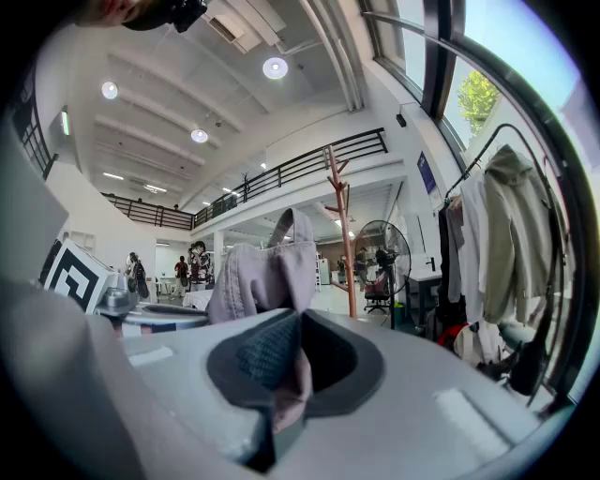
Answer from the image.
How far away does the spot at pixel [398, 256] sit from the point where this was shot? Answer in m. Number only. 1.21
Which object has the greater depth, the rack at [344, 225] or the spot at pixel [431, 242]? spot at pixel [431, 242]
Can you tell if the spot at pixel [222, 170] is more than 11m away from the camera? no
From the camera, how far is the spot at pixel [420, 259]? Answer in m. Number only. 1.62
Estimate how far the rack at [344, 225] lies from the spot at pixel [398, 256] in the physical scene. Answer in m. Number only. 0.96
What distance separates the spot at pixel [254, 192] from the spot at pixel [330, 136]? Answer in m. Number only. 2.58
